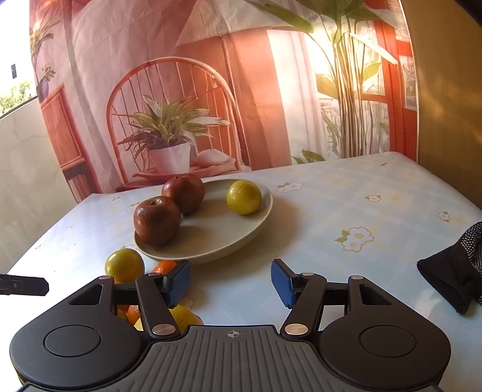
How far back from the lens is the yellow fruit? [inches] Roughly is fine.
Roughly 12 in from the viewpoint.
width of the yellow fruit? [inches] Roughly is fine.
2 in or so.
